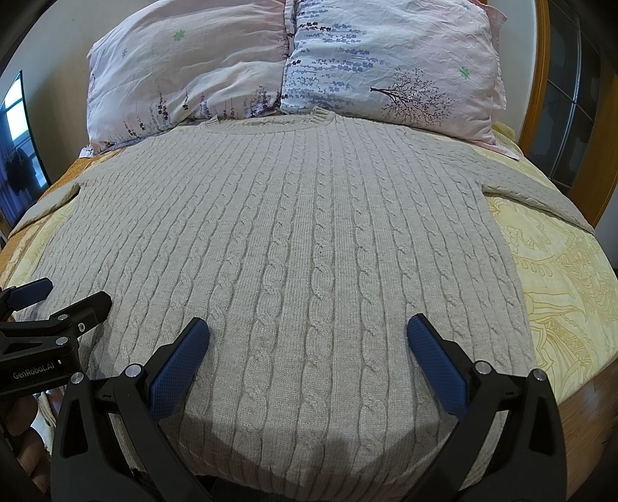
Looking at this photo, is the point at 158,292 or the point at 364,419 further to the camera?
the point at 158,292

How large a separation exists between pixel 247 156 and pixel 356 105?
21.0cm

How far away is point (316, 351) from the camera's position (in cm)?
9.9

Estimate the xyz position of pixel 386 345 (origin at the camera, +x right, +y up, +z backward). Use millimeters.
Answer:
(36, -44, -100)

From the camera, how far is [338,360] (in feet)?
0.316

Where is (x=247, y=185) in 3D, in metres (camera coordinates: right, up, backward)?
(-0.053, 0.057, -0.197)

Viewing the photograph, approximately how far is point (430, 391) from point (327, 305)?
2.60 inches

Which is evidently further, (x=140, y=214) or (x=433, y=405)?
(x=140, y=214)

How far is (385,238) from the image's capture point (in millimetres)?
148

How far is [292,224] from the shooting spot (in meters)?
0.159

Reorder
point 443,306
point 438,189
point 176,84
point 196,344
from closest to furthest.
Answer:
point 196,344 < point 443,306 < point 438,189 < point 176,84

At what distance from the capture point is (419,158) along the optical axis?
239 mm

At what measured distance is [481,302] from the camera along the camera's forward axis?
0.112 meters

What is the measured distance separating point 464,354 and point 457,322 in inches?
1.63

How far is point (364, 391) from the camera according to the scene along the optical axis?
8.6 cm

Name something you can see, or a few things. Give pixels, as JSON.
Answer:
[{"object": "wooden headboard", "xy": [541, 77]}]

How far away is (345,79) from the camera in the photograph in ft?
0.994

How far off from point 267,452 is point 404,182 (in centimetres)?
21.9
